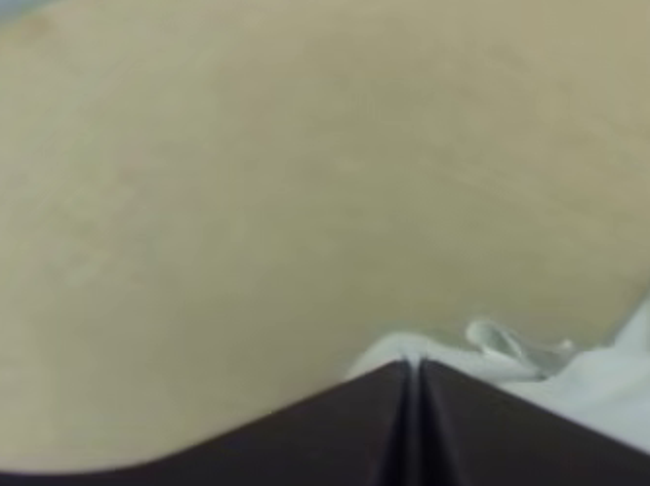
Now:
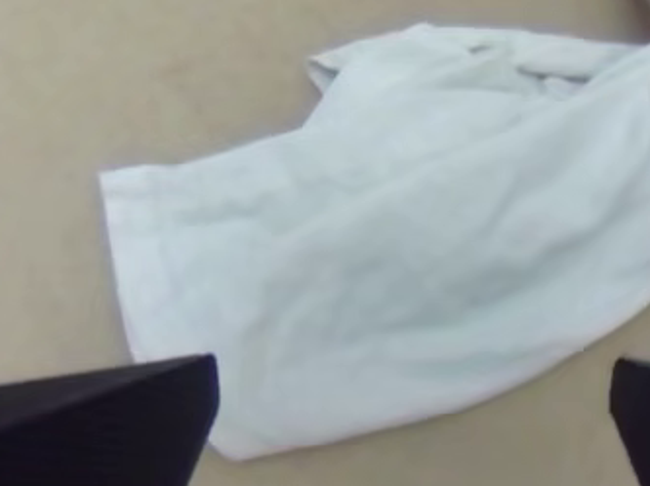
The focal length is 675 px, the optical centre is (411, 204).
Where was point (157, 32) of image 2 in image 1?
out of view
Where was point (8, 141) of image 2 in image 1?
out of view
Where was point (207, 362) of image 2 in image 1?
on the gripper
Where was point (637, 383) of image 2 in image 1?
on the gripper
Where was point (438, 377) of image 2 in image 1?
out of view
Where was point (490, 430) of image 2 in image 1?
out of view
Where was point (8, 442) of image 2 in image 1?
on the gripper
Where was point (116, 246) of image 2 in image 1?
out of view
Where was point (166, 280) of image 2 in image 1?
out of view
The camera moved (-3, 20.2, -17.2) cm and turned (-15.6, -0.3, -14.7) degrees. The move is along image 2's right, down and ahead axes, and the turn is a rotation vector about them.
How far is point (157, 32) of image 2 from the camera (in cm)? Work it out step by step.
In image 1: out of view, so can't triangulate
Depth ≈ 28.7 cm
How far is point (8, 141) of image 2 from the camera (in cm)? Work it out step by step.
In image 1: out of view, so can't triangulate
Depth ≈ 25.1 cm
